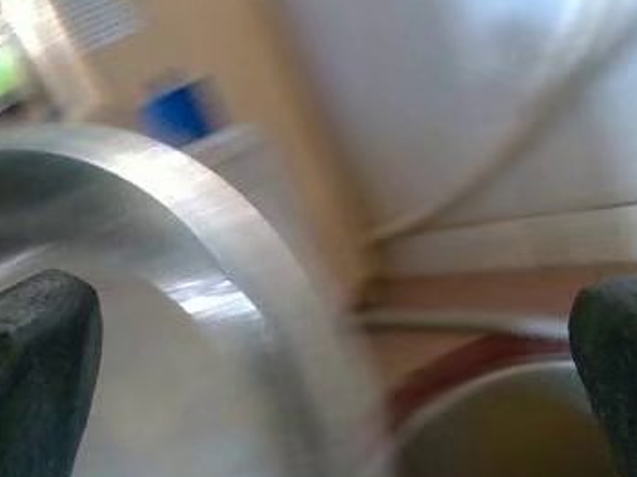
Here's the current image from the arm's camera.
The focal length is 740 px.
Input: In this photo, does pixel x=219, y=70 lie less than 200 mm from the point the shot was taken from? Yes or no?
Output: no
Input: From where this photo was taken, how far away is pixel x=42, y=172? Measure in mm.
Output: ~159 mm
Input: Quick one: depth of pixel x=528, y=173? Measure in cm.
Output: ~44.8 cm
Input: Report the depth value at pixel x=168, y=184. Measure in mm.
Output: ~139 mm
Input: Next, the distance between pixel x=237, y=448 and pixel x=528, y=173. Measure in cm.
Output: ~35.1 cm
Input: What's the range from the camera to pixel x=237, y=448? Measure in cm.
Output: ~13.6 cm
